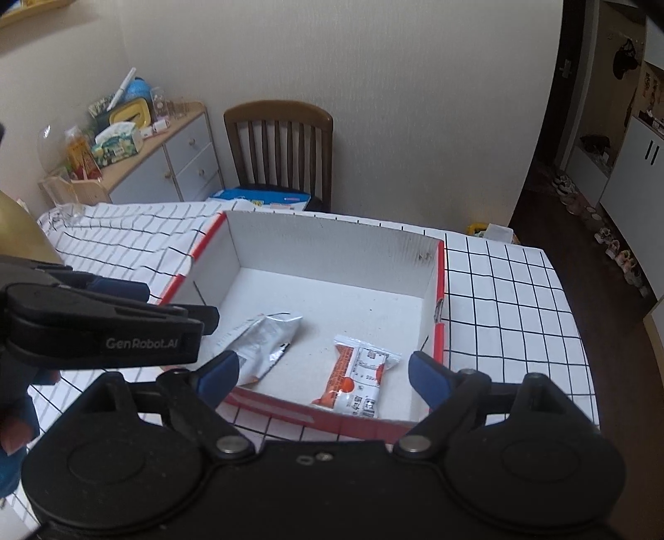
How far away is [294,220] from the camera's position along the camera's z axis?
37.7 cm

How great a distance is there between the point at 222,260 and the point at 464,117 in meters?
0.984

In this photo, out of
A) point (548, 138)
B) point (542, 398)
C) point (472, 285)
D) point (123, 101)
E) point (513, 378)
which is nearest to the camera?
point (542, 398)

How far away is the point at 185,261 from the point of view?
1.598 feet

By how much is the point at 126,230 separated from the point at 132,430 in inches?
25.23

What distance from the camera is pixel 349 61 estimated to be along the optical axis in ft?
2.740

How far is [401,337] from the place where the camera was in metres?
0.380

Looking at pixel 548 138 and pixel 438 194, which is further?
pixel 548 138

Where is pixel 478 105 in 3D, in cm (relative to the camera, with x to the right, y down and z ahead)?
(53.8, -62.2, 85.7)

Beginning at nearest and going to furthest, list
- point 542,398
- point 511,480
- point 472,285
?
point 511,480 < point 542,398 < point 472,285

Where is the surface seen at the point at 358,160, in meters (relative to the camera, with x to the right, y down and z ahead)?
(0.127, -0.475, 1.127)

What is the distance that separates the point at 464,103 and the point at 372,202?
56.9 cm

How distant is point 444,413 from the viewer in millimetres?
68

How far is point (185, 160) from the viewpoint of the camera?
3.188ft

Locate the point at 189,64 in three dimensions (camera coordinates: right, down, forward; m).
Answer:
(-0.519, -0.831, 0.873)

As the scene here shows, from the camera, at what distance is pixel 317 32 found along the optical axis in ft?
2.511

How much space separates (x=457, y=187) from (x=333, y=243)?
0.972m

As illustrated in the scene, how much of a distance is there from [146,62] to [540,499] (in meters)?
1.452

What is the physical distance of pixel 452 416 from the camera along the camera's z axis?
67 mm

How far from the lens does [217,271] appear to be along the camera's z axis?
15.64 inches

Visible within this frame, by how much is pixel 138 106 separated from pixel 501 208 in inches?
58.91

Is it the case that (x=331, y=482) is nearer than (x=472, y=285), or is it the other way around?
(x=331, y=482)

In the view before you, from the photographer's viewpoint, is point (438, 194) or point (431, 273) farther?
point (438, 194)
